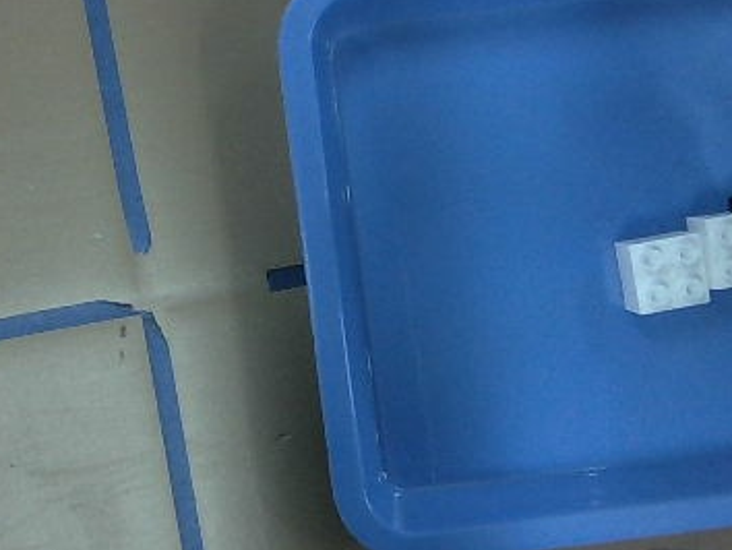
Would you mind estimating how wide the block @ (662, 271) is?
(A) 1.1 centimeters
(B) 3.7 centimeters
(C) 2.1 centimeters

(B) 3.7 centimeters

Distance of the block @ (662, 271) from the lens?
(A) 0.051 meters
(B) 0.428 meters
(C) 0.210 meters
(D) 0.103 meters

(B) 0.428 meters

